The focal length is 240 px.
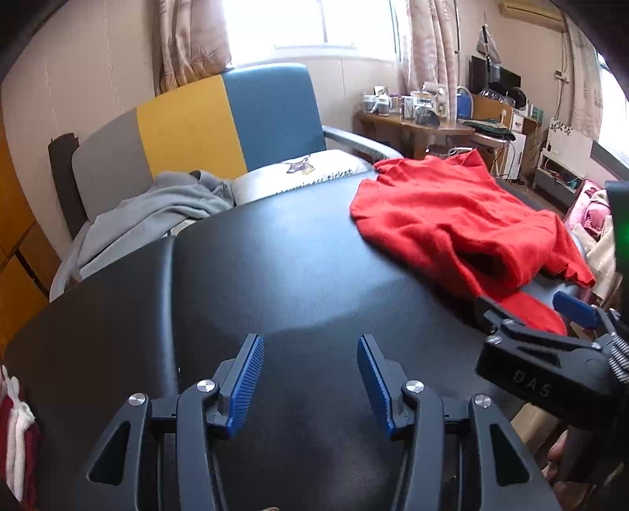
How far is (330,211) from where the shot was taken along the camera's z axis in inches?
17.23

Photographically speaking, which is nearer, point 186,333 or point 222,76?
point 186,333

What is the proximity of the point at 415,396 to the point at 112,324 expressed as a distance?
456 millimetres

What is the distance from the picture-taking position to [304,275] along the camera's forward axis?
12.90 inches

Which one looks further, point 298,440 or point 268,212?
point 268,212

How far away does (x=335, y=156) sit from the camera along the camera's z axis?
33.79 inches

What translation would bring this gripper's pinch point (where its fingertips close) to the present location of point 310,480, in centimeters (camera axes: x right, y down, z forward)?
(0.1, 14.5, 2.4)

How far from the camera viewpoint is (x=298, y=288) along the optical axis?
1.024 feet

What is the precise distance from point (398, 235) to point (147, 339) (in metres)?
0.391

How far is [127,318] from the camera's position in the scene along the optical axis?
31.8 cm

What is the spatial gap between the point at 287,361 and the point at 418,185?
16.55 inches

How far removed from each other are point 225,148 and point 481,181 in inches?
35.27

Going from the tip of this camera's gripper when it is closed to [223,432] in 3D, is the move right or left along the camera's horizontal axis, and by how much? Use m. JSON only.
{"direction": "left", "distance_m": 0.028}

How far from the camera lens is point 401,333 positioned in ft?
0.802

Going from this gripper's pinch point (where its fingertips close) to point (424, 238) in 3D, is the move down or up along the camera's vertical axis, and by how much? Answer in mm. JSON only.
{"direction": "up", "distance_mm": 80}

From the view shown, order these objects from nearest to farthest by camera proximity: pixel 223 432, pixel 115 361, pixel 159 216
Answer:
pixel 223 432 → pixel 115 361 → pixel 159 216

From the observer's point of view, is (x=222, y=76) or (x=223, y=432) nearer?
(x=223, y=432)

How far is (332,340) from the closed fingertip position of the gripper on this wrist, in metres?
0.129

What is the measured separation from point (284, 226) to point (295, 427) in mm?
326

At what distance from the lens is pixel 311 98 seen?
2.852 feet

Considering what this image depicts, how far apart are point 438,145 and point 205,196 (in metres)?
1.203

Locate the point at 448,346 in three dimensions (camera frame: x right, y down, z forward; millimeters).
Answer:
(149, 78, 221)

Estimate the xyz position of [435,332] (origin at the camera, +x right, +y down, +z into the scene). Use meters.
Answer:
(0.138, 0.065, 0.236)

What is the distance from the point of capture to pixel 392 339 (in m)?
0.240

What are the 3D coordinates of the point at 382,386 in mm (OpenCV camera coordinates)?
(27, 41, 79)

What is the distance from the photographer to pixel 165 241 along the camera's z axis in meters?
0.466

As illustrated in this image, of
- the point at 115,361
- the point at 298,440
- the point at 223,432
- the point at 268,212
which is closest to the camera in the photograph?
the point at 223,432
